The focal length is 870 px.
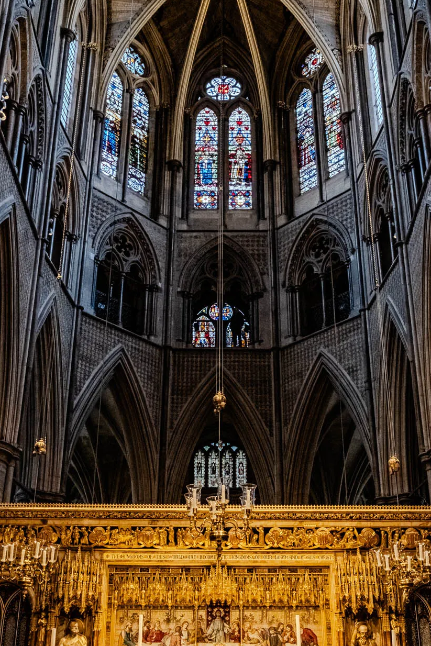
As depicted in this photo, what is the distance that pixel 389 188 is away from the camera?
2332 cm

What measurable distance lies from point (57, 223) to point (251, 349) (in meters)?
7.31

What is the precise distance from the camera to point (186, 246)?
29015mm

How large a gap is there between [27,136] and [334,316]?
10494 mm

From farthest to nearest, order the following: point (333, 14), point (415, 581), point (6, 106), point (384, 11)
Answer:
point (333, 14)
point (384, 11)
point (6, 106)
point (415, 581)

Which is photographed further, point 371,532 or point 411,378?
point 411,378

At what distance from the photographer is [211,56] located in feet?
105

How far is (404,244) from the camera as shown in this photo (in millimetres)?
21073

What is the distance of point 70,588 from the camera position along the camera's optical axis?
11878 millimetres

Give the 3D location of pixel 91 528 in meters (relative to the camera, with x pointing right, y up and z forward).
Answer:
(-1.76, -2.93, 12.26)

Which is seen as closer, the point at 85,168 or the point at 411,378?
the point at 411,378

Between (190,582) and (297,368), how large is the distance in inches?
567

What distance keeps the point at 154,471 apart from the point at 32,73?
11.6 meters

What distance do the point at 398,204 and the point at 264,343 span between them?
7.33 metres

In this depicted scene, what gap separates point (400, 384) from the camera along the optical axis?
22.4m

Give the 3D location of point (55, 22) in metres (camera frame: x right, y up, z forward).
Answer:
(-4.23, 7.93, 23.14)

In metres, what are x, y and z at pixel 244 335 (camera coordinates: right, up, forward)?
(0.95, -0.41, 28.07)

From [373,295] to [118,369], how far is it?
7.81 m

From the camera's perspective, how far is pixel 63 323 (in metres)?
23.6

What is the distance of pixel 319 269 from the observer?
2732 centimetres

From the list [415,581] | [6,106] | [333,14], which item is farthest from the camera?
[333,14]

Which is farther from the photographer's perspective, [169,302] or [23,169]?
[169,302]

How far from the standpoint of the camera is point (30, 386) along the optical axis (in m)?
22.0
